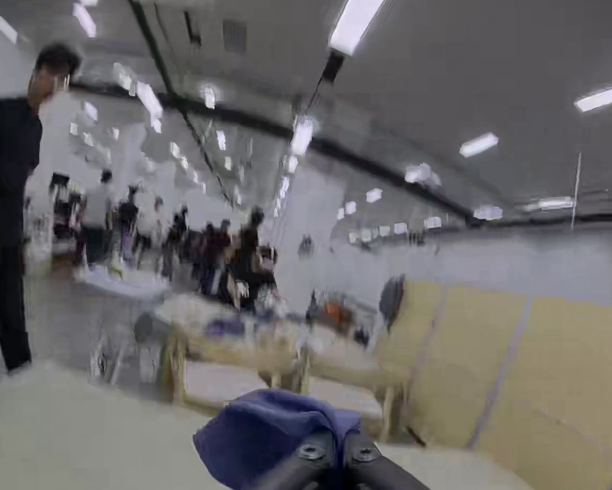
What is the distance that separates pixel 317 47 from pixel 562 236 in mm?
6772

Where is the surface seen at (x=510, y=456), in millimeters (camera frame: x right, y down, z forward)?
(1131, 1141, 1125)

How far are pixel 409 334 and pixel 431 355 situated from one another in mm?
498

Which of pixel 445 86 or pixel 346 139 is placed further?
pixel 346 139

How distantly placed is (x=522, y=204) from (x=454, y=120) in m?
3.558

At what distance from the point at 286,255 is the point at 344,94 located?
404.5 centimetres

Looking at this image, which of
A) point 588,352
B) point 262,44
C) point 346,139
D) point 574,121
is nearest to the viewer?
point 588,352

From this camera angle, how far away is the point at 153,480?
529 mm

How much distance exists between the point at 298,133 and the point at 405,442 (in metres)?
5.184

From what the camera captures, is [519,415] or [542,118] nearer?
[519,415]

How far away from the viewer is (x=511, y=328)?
1.599 metres

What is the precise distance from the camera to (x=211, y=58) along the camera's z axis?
663.8 cm

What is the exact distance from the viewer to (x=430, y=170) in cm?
796.2

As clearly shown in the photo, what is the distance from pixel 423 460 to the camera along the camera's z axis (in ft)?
3.155

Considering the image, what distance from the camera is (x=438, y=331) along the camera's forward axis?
236.3 centimetres

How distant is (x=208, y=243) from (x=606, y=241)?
886.6 cm

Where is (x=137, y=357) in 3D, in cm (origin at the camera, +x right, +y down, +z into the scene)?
(-124.9, 75.4, 190.4)

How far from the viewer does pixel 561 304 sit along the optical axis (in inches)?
50.37

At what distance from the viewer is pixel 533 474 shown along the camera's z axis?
923 mm

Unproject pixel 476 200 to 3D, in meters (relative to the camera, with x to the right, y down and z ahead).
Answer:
(5.009, -1.489, 8.098)

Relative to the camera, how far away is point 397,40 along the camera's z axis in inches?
175.21

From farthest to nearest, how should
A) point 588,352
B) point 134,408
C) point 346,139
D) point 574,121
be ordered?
1. point 346,139
2. point 574,121
3. point 588,352
4. point 134,408

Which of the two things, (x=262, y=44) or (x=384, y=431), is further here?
(x=262, y=44)
